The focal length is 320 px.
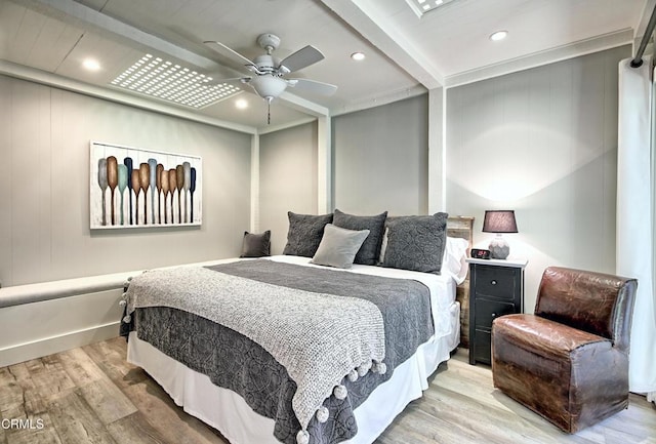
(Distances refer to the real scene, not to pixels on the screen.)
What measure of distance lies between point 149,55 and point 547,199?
11.9ft

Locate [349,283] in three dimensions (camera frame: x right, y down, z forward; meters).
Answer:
(0.15, 0.43, 2.25)

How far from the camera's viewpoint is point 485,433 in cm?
187

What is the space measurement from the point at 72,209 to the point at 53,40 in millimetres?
1638

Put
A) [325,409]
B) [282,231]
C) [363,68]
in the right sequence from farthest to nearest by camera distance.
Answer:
[282,231], [363,68], [325,409]

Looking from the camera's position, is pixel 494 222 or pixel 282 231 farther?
pixel 282 231

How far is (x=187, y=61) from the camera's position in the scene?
8.79 ft

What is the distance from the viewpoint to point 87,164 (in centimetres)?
348

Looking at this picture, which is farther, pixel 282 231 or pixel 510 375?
pixel 282 231

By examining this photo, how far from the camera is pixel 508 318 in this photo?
232 centimetres

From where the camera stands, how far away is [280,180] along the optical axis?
4.88 m

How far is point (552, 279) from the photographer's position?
240 centimetres

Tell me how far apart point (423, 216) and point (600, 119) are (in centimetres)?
154

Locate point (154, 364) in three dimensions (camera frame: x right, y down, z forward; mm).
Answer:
(-1243, 1019, 2307)

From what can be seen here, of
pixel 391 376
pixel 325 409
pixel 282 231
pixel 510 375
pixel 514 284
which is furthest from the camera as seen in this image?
pixel 282 231

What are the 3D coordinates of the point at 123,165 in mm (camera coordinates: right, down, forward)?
(-2342, -646, 3693)

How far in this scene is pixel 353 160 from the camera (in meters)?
4.10

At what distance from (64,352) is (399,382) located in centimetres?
306

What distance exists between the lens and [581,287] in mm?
2195

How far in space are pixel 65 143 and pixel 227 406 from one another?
128 inches

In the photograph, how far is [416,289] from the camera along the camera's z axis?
7.30 feet

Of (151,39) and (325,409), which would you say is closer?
(325,409)

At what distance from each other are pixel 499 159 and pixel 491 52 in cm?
93
